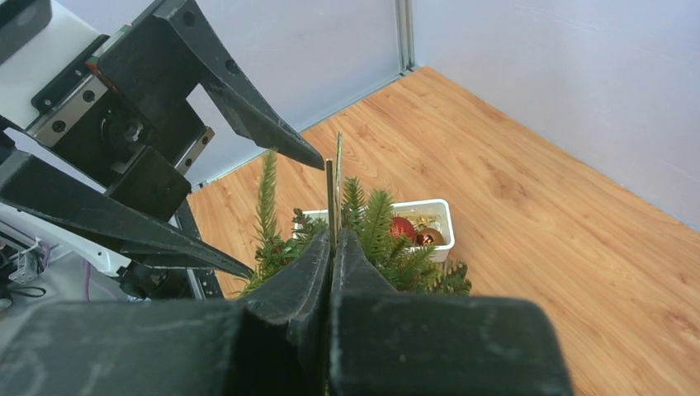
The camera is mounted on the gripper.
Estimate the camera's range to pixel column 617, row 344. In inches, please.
~19.1 in.
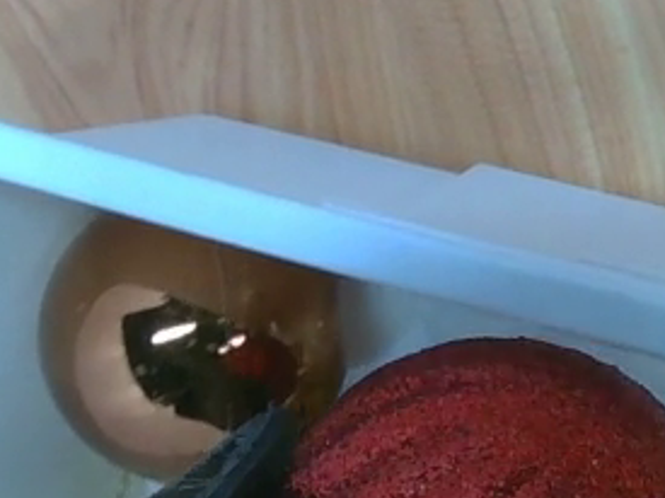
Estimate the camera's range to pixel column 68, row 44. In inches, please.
~7.9 in.
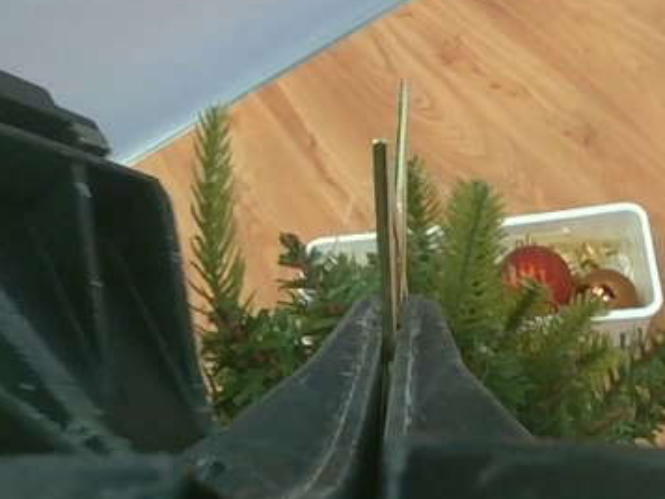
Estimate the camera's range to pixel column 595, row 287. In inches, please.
~22.7 in.
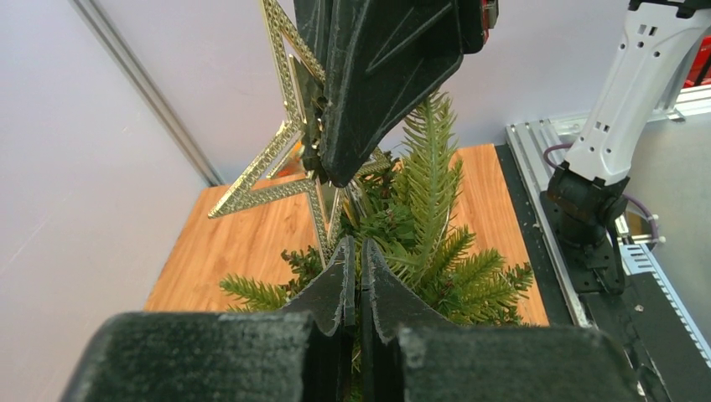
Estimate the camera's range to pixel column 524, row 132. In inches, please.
~30.3 in.
